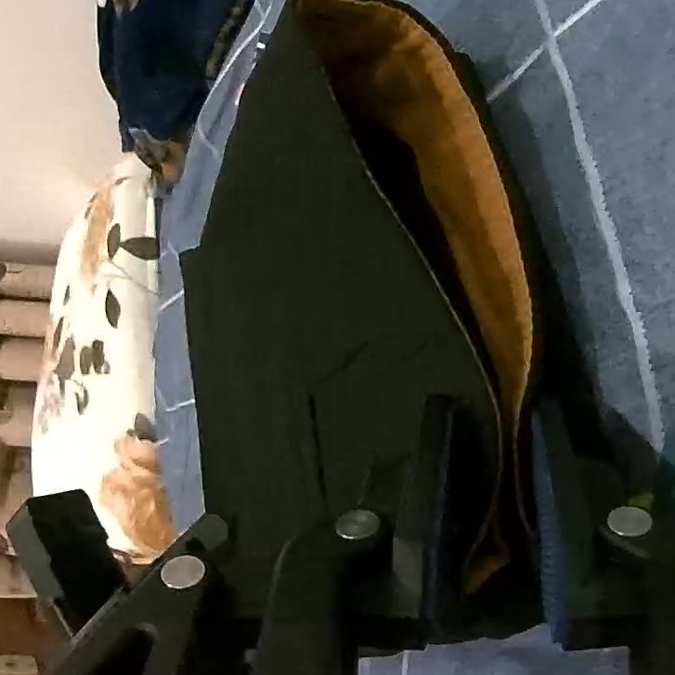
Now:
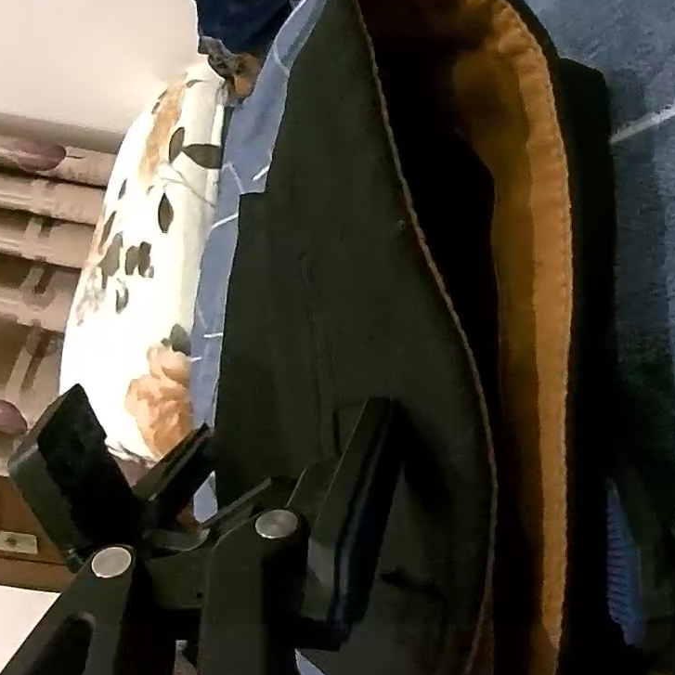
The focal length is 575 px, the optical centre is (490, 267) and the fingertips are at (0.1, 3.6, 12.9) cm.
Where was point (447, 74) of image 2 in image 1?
[364, 79]
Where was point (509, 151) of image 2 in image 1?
[426, 122]
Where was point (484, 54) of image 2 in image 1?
[392, 55]
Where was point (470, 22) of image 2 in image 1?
[380, 33]
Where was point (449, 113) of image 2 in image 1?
[370, 108]
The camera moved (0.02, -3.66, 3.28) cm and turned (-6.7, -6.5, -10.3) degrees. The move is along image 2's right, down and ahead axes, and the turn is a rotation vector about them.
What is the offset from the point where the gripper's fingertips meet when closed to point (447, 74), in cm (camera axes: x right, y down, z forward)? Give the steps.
Same point in image 1: (364, 79)
Lens distortion: too large to triangulate
Depth ≈ 12.1 cm
Right of the camera ≈ -1.0 cm
Down from the camera ≈ -4.2 cm
Offset = (right, down, depth) - fingertips = (-1.0, -4.2, 12.1) - (0.1, 3.6, 12.9) = (-1.1, -7.8, -0.8) cm
Between the fingers? no
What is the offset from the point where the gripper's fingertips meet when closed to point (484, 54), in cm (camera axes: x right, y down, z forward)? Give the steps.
Same point in image 1: (392, 55)
Lens distortion: too large to triangulate
Depth ≈ 11.4 cm
Right of the camera ≈ -0.1 cm
Down from the camera ≈ -4.5 cm
Offset = (right, down, depth) - fingertips = (-0.1, -4.5, 11.4) - (0.1, 3.6, 12.9) = (-0.2, -8.1, -1.5) cm
Between the fingers? no
